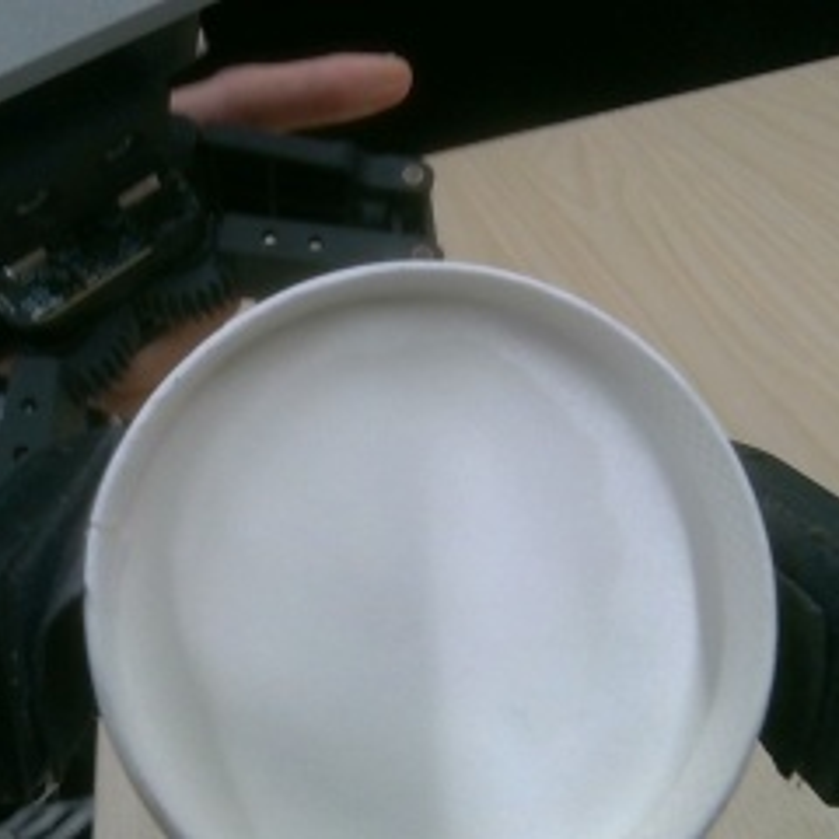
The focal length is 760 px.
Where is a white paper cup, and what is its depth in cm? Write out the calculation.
Position in the image: (431, 603)
Opposite edges: (89, 550), (767, 550)
Span in the image = 767 - 89 = 678 px
Real span ≈ 6.4 cm
Distance = focal length * real span / span in the image = 760 * 6.4 / 678 = 7.2 cm
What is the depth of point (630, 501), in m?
0.077
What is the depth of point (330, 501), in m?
0.077
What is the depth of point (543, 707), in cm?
7.4
